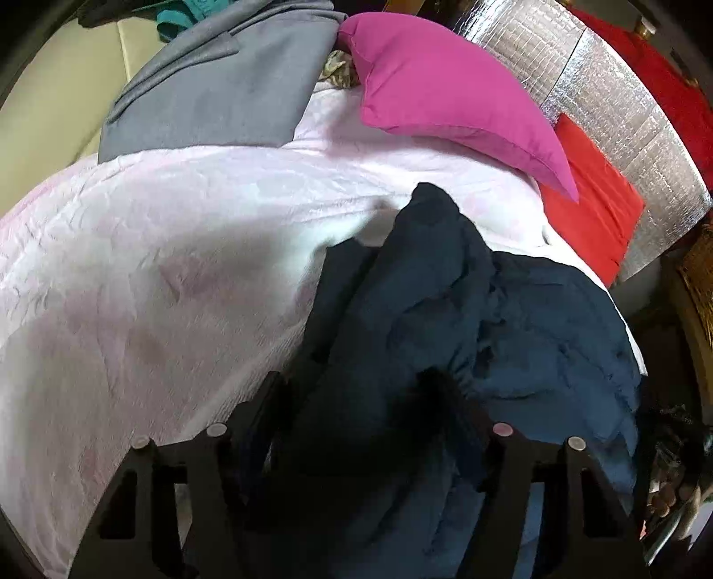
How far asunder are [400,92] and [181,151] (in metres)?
0.237

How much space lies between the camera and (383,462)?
9.1cm

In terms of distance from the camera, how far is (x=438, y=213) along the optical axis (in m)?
0.168

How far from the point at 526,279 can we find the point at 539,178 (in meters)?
0.279

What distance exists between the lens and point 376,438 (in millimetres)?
96

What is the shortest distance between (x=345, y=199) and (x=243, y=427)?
221mm

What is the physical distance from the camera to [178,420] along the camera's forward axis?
0.115 meters

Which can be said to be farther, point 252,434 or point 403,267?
point 403,267

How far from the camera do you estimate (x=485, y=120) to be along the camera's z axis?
0.720 ft

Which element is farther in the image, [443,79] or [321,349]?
[443,79]

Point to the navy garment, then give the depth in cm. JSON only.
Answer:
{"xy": [445, 311], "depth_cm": 13.2}

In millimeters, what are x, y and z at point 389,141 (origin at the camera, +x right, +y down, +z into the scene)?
(44, -217, 314)

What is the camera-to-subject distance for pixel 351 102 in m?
0.314

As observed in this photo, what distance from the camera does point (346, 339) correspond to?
11.4 centimetres

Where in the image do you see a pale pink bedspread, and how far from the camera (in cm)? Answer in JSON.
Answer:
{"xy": [156, 267], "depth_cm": 14.8}

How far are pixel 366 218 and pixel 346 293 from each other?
0.108m

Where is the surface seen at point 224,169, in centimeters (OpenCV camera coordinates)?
(-13.1, -13.5, 22.5)

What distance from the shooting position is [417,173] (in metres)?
0.335
